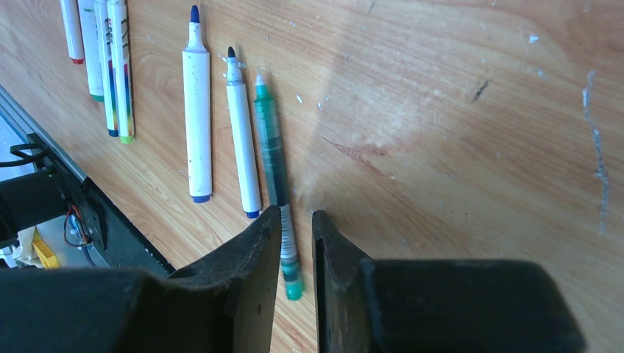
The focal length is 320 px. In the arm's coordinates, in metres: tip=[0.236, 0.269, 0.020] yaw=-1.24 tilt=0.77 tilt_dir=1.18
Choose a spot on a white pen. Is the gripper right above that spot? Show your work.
White pen: pixel (196, 56)
Going straight down, the gripper lands at: (306, 206)
Offset right in the picture ≈ -0.060 m
Offset up in the picture ≈ 0.068 m
Picture right, in the arm's axes = (cos(yaw), sin(yaw)) = (cos(-1.24), sin(-1.24)) = (0.325, -0.946)
Picture up, in the arm's axes = (-sin(yaw), cos(yaw)) = (0.946, 0.325)
Move = offset right × picture right + offset up × picture up = -0.060 × (0.325, -0.946) + 0.068 × (0.946, 0.325) = (0.045, 0.079) m
Target = tip + move = (0.236, 0.269) + (0.045, 0.079) = (0.281, 0.348) m
Distance to move = √(0.045² + 0.079²) = 0.091 m
Lined up (within 0.02 m)? 0.091 ≥ 0.02, so no
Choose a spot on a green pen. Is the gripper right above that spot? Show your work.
Green pen: pixel (274, 161)
Going straight down, the gripper lands at: (306, 206)
Offset right in the picture ≈ -0.016 m
Offset up in the picture ≈ 0.021 m
Picture right, in the arm's axes = (cos(yaw), sin(yaw)) = (cos(-1.24), sin(-1.24)) = (0.325, -0.946)
Picture up, in the arm's axes = (-sin(yaw), cos(yaw)) = (0.946, 0.325)
Move = offset right × picture right + offset up × picture up = -0.016 × (0.325, -0.946) + 0.021 × (0.946, 0.325) = (0.015, 0.022) m
Target = tip + move = (0.236, 0.269) + (0.015, 0.022) = (0.251, 0.291) m
Distance to move = √(0.015² + 0.022²) = 0.027 m
Lined up (within 0.02 m)? 0.027 ≥ 0.02, so no
